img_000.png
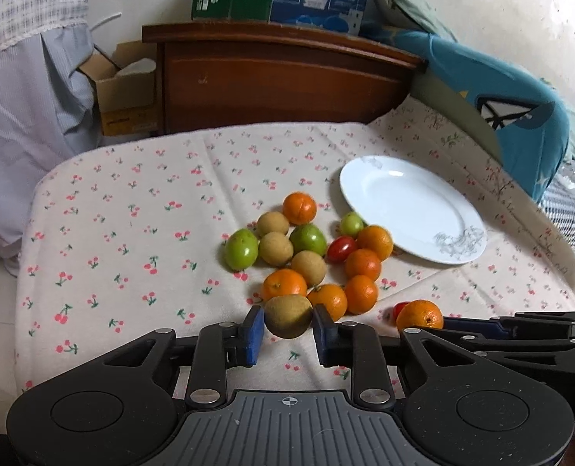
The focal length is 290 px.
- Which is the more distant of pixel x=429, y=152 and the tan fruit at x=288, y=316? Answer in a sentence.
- It would be pixel x=429, y=152.
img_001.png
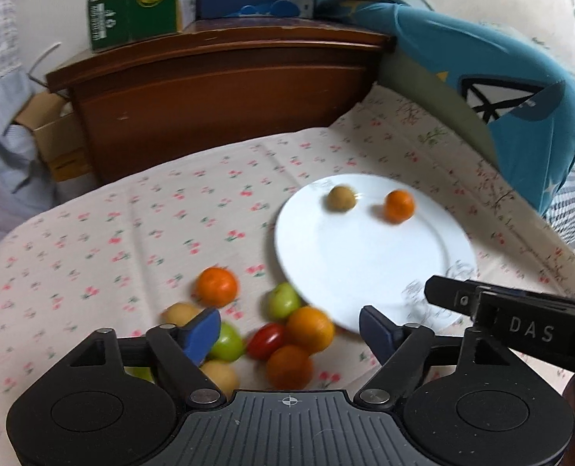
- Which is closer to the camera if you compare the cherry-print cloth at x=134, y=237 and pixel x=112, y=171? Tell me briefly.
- the cherry-print cloth at x=134, y=237
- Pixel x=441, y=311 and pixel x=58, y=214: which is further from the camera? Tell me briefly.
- Probably pixel x=58, y=214.
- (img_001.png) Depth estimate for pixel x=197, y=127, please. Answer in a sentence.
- It's about 15.1 in away.
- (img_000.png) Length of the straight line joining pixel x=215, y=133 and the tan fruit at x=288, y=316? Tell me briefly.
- Estimated: 13.1 in.
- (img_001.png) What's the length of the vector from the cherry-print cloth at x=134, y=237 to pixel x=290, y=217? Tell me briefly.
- About 6.4 in.
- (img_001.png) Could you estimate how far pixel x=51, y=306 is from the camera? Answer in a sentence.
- Its depth is about 8.0 in.
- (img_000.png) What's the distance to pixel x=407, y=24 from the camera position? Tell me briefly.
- Estimated at 18.6 in.
